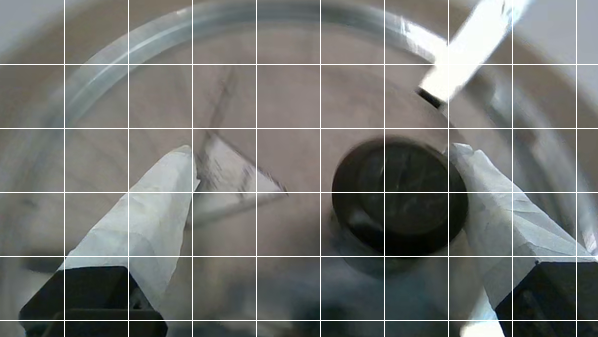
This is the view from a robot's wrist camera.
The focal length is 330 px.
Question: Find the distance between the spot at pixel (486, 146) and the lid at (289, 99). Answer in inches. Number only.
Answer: 3.9

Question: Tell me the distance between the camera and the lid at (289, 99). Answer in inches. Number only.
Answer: 6.5

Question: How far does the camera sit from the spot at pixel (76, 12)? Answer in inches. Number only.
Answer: 6.6

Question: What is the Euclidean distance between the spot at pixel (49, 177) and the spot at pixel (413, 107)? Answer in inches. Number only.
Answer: 6.7

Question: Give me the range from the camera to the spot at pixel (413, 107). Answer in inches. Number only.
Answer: 6.6

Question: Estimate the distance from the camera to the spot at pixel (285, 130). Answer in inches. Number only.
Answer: 6.1

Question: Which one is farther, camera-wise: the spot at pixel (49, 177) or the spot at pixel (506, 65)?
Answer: spot at pixel (506, 65)

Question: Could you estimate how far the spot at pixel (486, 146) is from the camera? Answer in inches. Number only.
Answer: 6.4

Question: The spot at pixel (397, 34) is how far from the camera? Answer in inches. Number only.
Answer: 7.1

